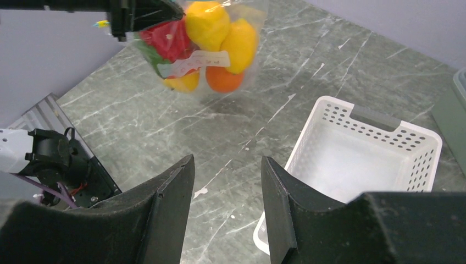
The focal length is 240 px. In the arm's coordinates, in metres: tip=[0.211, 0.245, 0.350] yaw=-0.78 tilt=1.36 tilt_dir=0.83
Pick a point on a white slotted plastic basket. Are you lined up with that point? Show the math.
White slotted plastic basket: pixel (363, 151)
Spot straight below the gripper: (265, 224)
Error right in the picture ≈ 0.204 m
Error up in the picture ≈ 0.134 m
Picture right, in the arm's axes = (cos(yaw), sin(yaw)) = (cos(-0.78), sin(-0.78)) = (0.711, -0.703)
Picture up, in the arm's axes = (-sin(yaw), cos(yaw)) = (0.703, 0.711)
Move = error right × picture right + error up × picture up = 0.204 × (0.711, -0.703) + 0.134 × (0.703, 0.711) = (0.239, -0.048) m
Goal = tip + move = (0.211, 0.245) + (0.239, -0.048) = (0.450, 0.197) m
Length of the move = √(0.239² + (-0.048)²) = 0.244 m
Lined up (within 0.02 m)? 0.244 ≥ 0.02, so no
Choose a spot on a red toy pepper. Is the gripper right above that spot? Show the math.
Red toy pepper: pixel (165, 37)
Spot straight below the gripper: (265, 224)
Error right in the picture ≈ -0.112 m
Error up in the picture ≈ 0.220 m
Picture right, in the arm's axes = (cos(yaw), sin(yaw)) = (cos(-0.78), sin(-0.78)) = (0.711, -0.703)
Picture up, in the arm's axes = (-sin(yaw), cos(yaw)) = (0.703, 0.711)
Move = error right × picture right + error up × picture up = -0.112 × (0.711, -0.703) + 0.220 × (0.703, 0.711) = (0.075, 0.235) m
Goal = tip + move = (0.211, 0.245) + (0.075, 0.235) = (0.286, 0.480) m
Length of the move = √(0.075² + 0.235²) = 0.247 m
Lined up (within 0.02 m)? 0.247 ≥ 0.02, so no
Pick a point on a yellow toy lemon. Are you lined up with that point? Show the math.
Yellow toy lemon: pixel (207, 17)
Spot straight below the gripper: (265, 224)
Error right in the picture ≈ -0.050 m
Error up in the picture ≈ 0.241 m
Picture right, in the arm's axes = (cos(yaw), sin(yaw)) = (cos(-0.78), sin(-0.78)) = (0.711, -0.703)
Picture up, in the arm's axes = (-sin(yaw), cos(yaw)) = (0.703, 0.711)
Move = error right × picture right + error up × picture up = -0.050 × (0.711, -0.703) + 0.241 × (0.703, 0.711) = (0.134, 0.207) m
Goal = tip + move = (0.211, 0.245) + (0.134, 0.207) = (0.345, 0.452) m
Length of the move = √(0.134² + 0.207²) = 0.247 m
Lined up (within 0.02 m)? 0.247 ≥ 0.02, so no
